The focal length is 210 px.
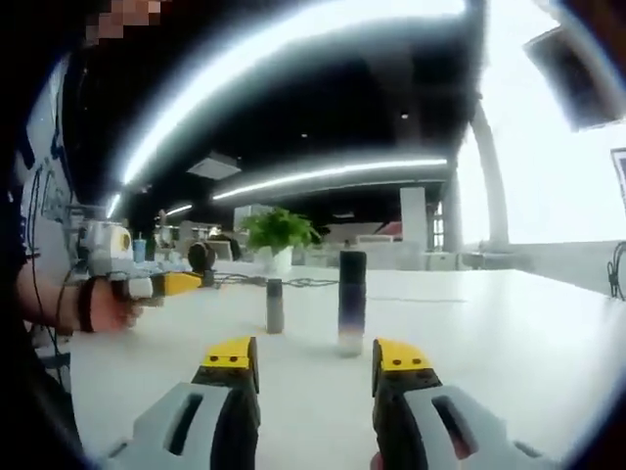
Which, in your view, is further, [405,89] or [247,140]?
[247,140]

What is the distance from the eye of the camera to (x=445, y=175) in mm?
4002

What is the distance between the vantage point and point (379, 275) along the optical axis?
0.88 m

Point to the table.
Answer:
(510, 353)

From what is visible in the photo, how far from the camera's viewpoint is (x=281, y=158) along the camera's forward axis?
3.54 m

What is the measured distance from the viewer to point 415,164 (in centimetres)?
342.3

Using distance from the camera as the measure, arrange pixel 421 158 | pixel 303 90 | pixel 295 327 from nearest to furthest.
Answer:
1. pixel 295 327
2. pixel 303 90
3. pixel 421 158

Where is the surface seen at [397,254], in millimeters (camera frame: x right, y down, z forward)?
(492, 79, 1302)

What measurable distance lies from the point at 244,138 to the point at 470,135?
11.422 feet

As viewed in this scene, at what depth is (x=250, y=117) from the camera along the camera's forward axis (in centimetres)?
238.0

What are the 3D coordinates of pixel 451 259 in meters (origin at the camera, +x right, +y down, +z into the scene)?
(1.595, 0.222, 2.215)

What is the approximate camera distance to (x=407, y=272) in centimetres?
93.7

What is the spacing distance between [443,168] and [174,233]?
6.58 metres

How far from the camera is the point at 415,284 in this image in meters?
0.64

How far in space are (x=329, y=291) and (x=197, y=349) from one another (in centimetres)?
43.3

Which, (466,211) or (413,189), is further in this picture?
(413,189)

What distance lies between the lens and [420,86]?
5.721 ft

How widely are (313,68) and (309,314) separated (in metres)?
2.36
